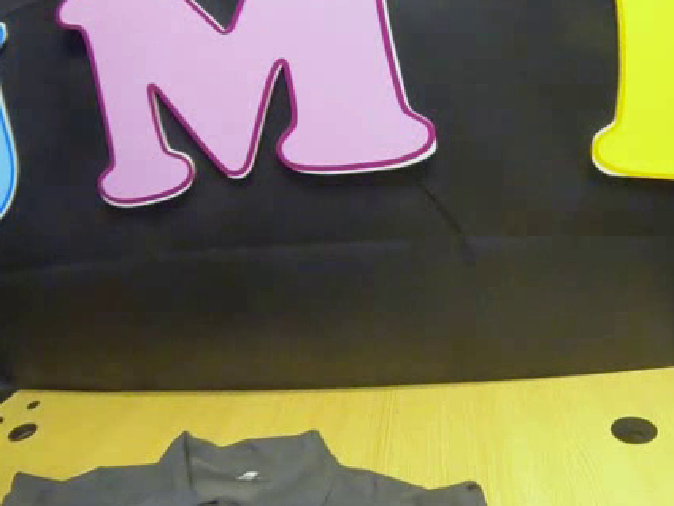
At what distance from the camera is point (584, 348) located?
564 mm

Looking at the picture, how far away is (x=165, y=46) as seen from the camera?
1.485 ft

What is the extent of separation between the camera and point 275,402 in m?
0.641

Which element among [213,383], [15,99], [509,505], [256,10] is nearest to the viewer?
[509,505]

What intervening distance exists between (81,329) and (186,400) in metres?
0.191

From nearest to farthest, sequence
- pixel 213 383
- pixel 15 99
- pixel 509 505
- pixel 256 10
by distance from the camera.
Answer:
pixel 509 505
pixel 256 10
pixel 15 99
pixel 213 383

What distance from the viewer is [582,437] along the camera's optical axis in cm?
46.8

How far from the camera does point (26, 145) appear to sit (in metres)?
0.503

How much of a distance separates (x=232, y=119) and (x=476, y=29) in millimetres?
250

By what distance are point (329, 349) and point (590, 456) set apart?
33.8cm

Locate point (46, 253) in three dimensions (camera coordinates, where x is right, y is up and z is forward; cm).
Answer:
(-36.6, 1.4, 57.4)

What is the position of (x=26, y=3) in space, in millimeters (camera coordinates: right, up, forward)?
(-343, 346, 437)

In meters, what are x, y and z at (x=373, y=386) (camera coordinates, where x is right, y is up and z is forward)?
(0.048, -0.195, 0.639)

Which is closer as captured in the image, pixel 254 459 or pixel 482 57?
pixel 482 57

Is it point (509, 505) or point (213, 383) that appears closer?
point (509, 505)

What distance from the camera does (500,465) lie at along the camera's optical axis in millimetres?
451

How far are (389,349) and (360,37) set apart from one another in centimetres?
39.9

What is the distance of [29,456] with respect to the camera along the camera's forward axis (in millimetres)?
572

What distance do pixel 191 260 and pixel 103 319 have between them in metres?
0.181

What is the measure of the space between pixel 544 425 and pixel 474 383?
0.414ft

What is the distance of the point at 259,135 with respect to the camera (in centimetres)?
48.4

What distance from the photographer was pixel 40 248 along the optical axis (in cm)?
57.1
